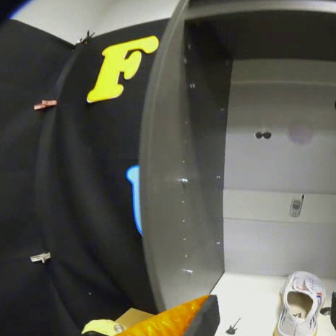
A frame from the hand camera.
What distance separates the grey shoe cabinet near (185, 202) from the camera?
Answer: 0.360 m
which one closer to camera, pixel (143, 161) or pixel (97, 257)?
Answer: pixel (143, 161)
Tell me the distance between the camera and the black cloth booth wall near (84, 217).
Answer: 0.863 m
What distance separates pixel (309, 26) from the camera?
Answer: 0.308 m
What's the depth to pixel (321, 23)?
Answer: 0.286 m
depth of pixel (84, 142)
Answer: 0.890 m
